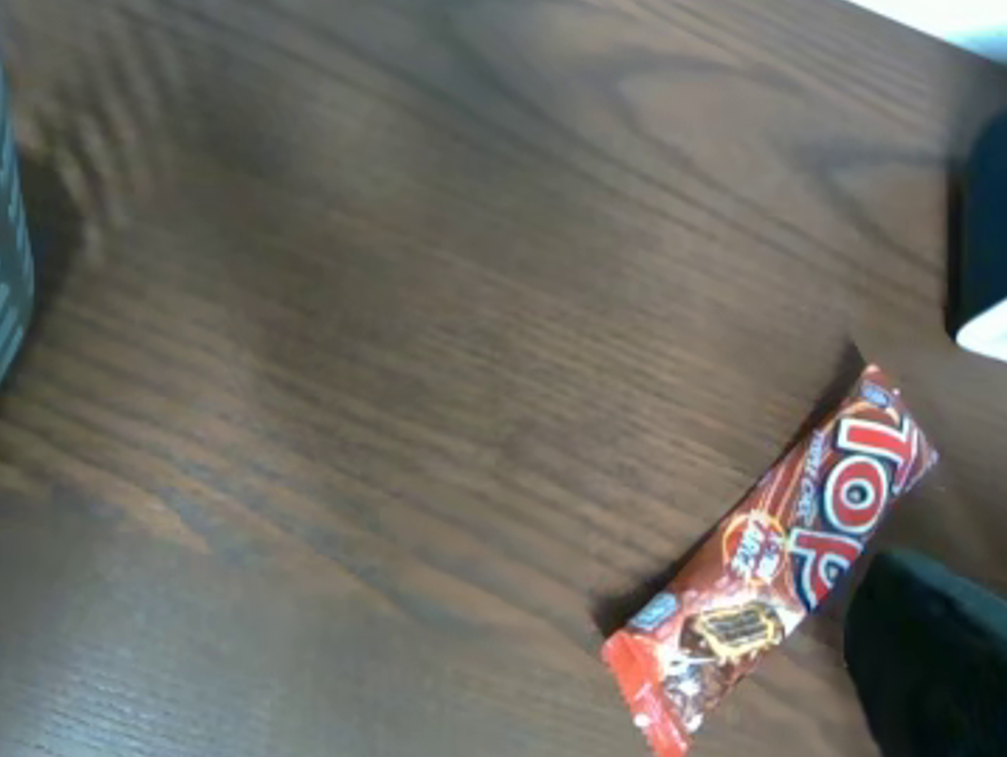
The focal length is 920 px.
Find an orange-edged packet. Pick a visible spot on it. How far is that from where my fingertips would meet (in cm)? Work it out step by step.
Where the fingertips would meet: pixel (401, 598), depth ≈ 9.5 cm
Orange-edged packet: pixel (763, 569), depth ≈ 34.2 cm
Ahead = object depth - fingertip depth = 34.2 - 9.5 = 24.7 cm
Right of the fingertips ≈ 13.4 cm
Down from the fingertips ≈ 7.7 cm
Straight-line distance = √(ahead² + right² + down²) = √(24.7² + 13.4² + 7.7²) = 29.1 cm
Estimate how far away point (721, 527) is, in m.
0.362
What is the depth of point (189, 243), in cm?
35.5
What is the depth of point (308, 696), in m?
0.316
